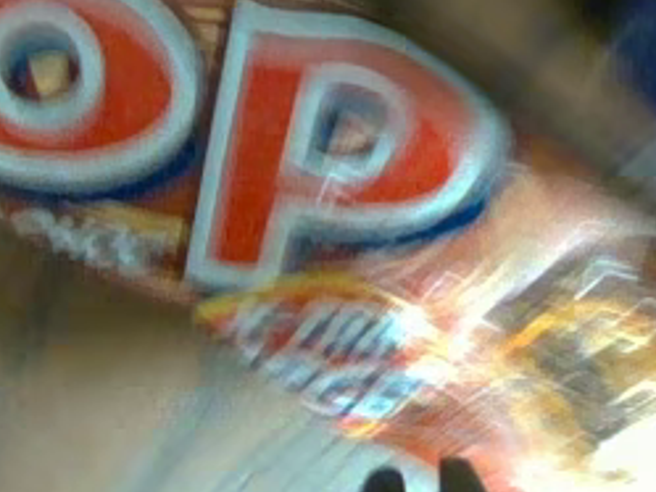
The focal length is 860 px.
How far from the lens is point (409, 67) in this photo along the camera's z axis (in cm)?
9.8

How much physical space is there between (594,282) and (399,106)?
0.034 m

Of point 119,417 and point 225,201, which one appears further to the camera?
point 119,417

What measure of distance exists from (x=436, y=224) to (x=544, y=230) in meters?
0.014

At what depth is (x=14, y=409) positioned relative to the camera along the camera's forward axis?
0.123 m

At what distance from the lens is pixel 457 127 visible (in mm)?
100

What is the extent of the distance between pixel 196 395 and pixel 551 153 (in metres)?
0.060

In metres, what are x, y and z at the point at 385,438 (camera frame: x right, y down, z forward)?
(0.008, 0.025, 0.114)

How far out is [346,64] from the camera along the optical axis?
98mm

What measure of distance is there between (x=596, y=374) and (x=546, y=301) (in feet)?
0.043

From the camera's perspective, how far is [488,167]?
101 mm

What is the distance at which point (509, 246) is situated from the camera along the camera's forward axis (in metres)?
0.104

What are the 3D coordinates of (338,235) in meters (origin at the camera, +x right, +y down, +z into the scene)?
(0.002, -0.001, 0.102)

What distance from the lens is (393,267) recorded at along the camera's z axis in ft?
0.339

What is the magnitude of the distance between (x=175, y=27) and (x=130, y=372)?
0.177 feet

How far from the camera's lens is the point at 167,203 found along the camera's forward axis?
3.73 inches

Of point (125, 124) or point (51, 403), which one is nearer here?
point (125, 124)

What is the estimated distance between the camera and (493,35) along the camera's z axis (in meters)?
0.113

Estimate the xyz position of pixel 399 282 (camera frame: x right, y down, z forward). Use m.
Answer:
(0.009, 0.004, 0.104)

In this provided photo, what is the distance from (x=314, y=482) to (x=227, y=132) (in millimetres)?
59
